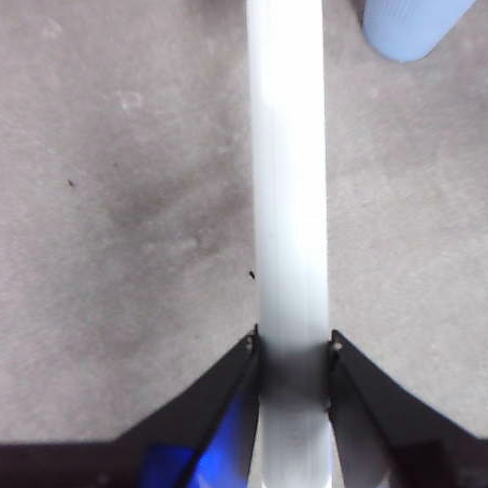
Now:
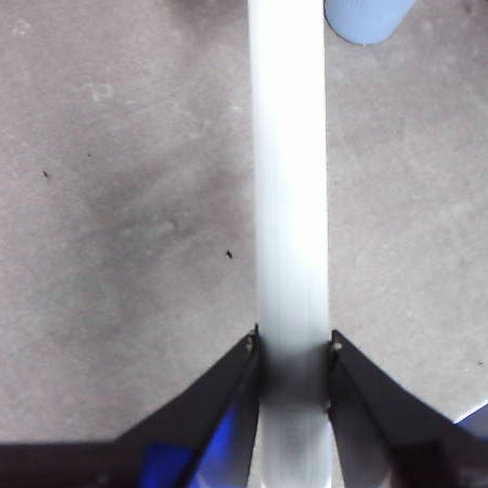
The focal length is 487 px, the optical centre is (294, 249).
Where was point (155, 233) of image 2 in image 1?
[177, 249]
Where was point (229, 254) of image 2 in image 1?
[252, 274]
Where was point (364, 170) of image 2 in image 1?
[395, 193]
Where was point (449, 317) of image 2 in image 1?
[475, 352]
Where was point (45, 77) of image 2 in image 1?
[74, 83]
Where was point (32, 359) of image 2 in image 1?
[48, 373]
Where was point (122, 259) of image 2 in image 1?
[143, 274]
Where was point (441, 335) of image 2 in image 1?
[465, 371]
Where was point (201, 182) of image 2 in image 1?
[227, 198]
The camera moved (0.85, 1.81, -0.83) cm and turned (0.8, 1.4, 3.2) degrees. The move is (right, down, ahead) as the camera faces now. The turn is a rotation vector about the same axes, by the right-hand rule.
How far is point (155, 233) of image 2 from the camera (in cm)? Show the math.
In image 1: (177, 249)
Lens distortion: small
With the camera's turn undone = (177, 249) rotated by (-0.8, -1.4, -3.2) degrees = (165, 263)
Parallax in y = 263 - 233 = 30 px
Pixels from centre = 263 - 249 = 14 px
Depth = (focal length * move down - pixels from centre * move ahead) / parallax = (487 * 1.81 - 14 * (-0.83)) / 30 = (881.47 - (-11.62)) / 30 = 893.09 / 30 = 29.8 cm
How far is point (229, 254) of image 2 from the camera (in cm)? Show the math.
In image 1: (252, 274)
Lens distortion: small
With the camera's turn undone = (252, 274) rotated by (-0.8, -1.4, -3.2) degrees = (242, 284)
Parallax in y = 284 - 254 = 30 px
Pixels from centre = 284 - 249 = 35 px
Depth = (focal length * move down - pixels from centre * move ahead) / parallax = (487 * 1.81 - 35 * (-0.83)) / 30 = (881.47 - (-29.05)) / 30 = 910.52 / 30 = 30.4 cm
